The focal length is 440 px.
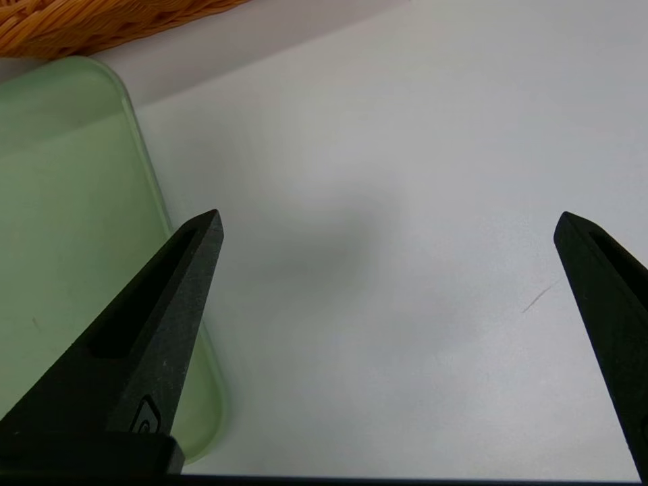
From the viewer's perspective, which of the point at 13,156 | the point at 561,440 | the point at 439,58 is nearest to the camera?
the point at 561,440

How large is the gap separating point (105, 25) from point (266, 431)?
0.260m

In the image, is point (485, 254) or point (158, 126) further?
point (158, 126)

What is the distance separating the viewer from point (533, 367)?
25.4 centimetres

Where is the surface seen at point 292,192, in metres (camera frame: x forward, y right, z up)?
(0.281, -0.019, 0.032)

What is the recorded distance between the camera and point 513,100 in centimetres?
26.9

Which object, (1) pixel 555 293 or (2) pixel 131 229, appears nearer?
(1) pixel 555 293

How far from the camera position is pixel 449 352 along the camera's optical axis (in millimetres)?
261

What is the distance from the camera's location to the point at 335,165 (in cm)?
27.9

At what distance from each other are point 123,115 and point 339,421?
24.1cm

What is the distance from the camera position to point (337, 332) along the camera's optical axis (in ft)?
0.887

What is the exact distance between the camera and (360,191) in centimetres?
27.6

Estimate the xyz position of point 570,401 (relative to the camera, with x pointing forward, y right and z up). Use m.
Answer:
(0.249, 0.146, -0.094)

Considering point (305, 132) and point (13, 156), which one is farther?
point (13, 156)

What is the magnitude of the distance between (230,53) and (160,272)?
0.798 feet

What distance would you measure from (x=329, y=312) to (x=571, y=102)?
7.86 inches

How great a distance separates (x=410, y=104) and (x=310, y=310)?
0.144 m

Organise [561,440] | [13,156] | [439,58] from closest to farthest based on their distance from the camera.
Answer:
[561,440], [439,58], [13,156]

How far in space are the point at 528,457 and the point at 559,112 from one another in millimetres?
211

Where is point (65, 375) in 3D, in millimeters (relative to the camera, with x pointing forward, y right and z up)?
(67, -38, -20)

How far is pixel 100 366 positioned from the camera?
6.9 centimetres

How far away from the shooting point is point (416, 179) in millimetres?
272

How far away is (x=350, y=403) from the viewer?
26.6cm
